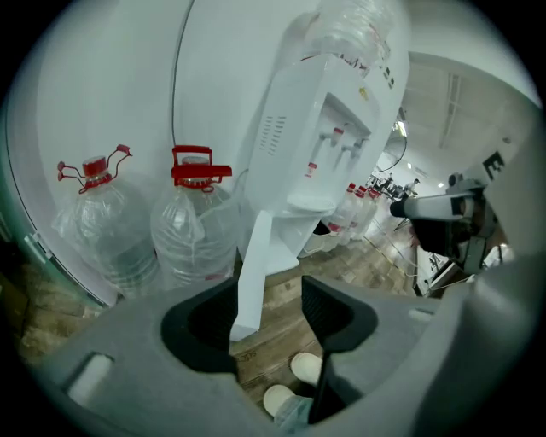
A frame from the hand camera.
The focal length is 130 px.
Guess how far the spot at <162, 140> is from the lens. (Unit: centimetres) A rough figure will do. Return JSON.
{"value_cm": 29}
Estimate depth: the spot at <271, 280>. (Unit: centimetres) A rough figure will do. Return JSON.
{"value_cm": 61}
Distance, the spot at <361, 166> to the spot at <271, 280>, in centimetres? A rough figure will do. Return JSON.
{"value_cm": 111}
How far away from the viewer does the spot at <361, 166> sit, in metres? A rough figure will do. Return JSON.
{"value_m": 0.93}
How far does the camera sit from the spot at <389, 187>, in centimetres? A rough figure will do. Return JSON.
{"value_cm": 462}
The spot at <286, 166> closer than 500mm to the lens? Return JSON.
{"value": true}
